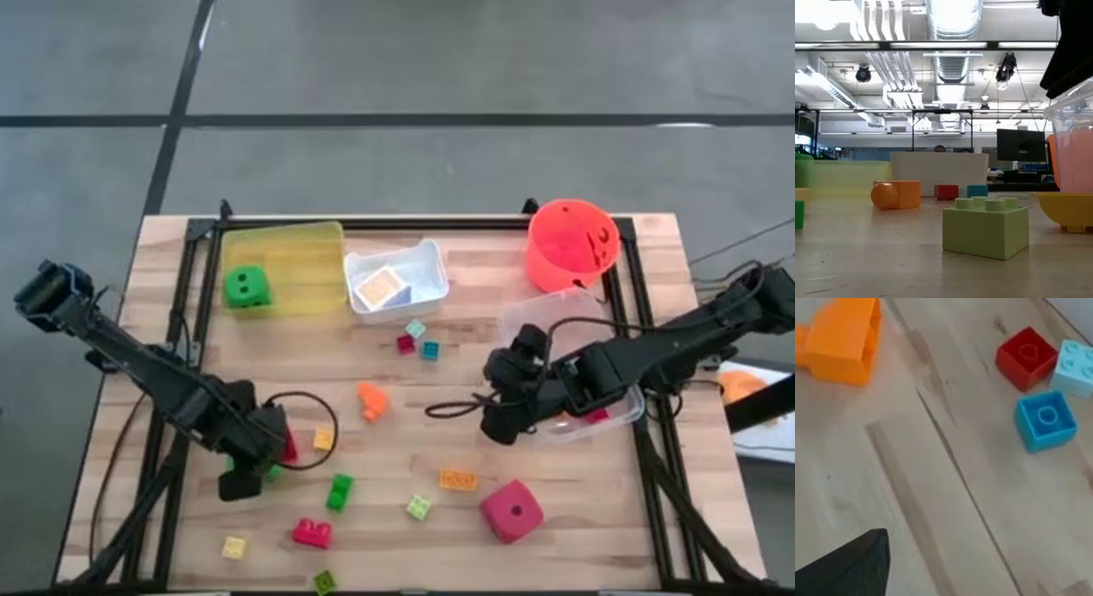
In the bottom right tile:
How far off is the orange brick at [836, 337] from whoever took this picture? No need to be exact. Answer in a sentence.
By my estimate, the orange brick at [836, 337] is 26 cm from the camera.

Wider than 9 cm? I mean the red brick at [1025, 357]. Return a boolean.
false

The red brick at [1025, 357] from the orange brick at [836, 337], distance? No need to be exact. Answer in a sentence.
The estimated distance from the orange brick at [836, 337] to the red brick at [1025, 357] is 13 cm.

